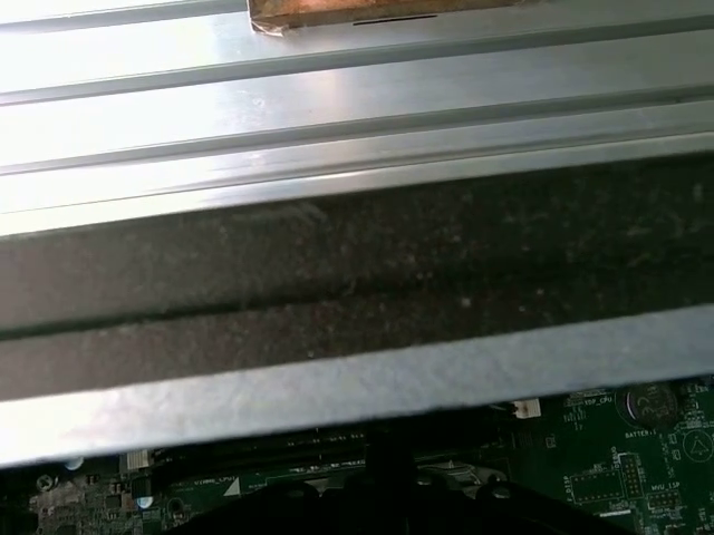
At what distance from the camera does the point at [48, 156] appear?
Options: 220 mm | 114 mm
220 mm
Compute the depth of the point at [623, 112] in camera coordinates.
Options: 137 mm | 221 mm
221 mm
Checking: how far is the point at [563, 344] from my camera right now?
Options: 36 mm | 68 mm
36 mm
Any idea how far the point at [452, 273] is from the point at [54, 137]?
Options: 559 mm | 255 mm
255 mm
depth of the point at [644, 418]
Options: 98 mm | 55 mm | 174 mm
174 mm
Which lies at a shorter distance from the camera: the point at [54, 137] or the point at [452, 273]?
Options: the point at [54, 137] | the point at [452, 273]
the point at [452, 273]
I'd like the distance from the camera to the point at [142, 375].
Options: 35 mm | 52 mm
35 mm
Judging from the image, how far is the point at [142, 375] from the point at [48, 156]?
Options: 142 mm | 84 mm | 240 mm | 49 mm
240 mm
